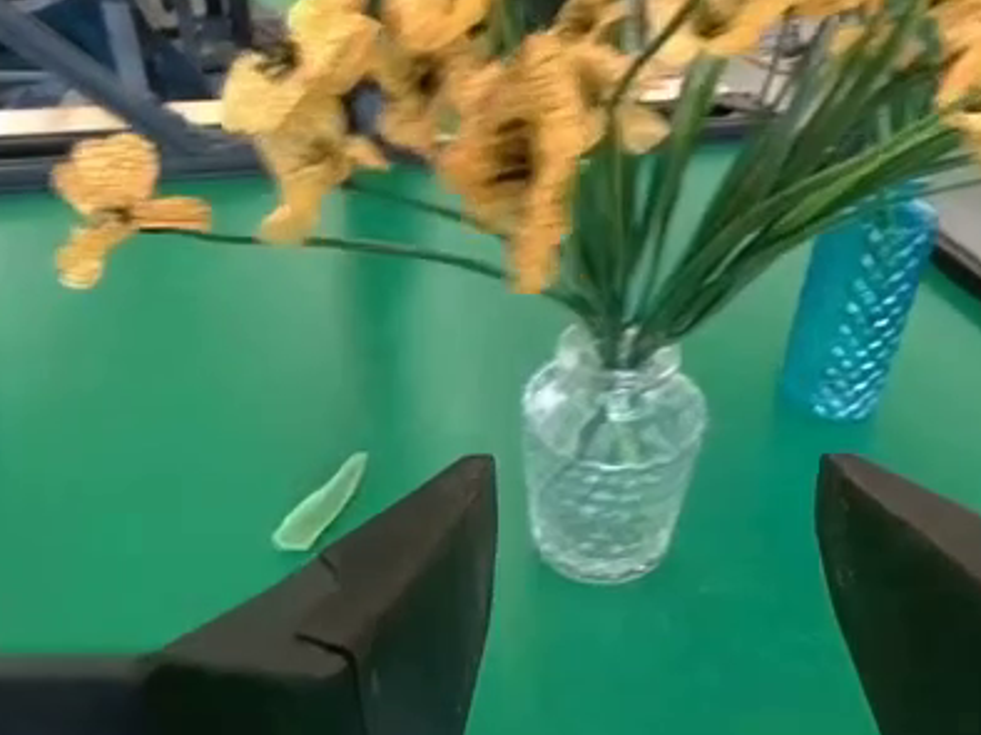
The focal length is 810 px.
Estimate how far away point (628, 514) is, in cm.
31.4
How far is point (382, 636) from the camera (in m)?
0.062
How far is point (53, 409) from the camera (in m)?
0.417
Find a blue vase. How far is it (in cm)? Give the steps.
Pixel: (870, 255)
Edge pixels: (805, 285), (904, 318)
Size in pixels = sqrt((904 - 805)^2 + (318 - 285)^2) = 104 px
True size ≈ 5.1 cm
Depth = focal length * true size / size in pixels = 810 * 5.1 / 104 = 39.7 cm
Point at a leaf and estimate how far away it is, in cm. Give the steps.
Pixel: (317, 512)
Edge pixels: (280, 550), (365, 465)
Size in pixels = sqrt((365 - 280)^2 + (550 - 465)^2) = 120 px
True size ≈ 5.7 cm
Depth = focal length * true size / size in pixels = 810 * 5.7 / 120 = 38.5 cm
